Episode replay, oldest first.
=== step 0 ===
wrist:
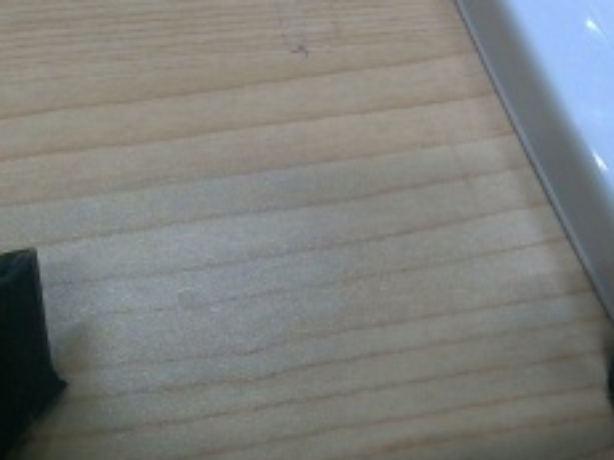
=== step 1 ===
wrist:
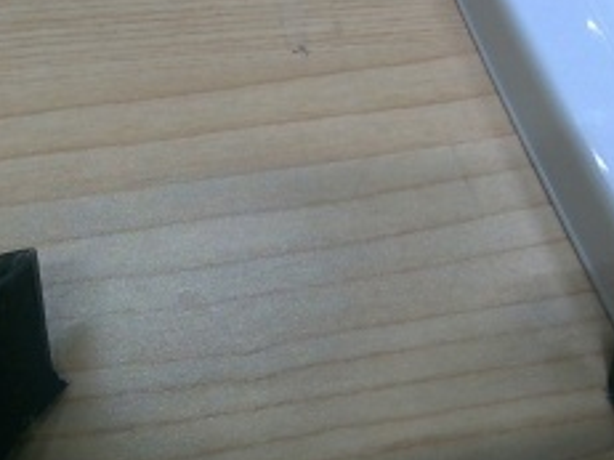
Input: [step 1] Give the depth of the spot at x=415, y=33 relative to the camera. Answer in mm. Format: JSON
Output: {"value_mm": 136}
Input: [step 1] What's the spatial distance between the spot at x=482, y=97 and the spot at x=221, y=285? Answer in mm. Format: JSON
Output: {"value_mm": 70}
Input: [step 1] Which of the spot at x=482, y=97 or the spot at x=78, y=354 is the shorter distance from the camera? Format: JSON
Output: {"value": "spot at x=78, y=354"}
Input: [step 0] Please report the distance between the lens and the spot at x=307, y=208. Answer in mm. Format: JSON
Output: {"value_mm": 114}
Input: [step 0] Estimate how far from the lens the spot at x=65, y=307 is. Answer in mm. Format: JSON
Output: {"value_mm": 102}
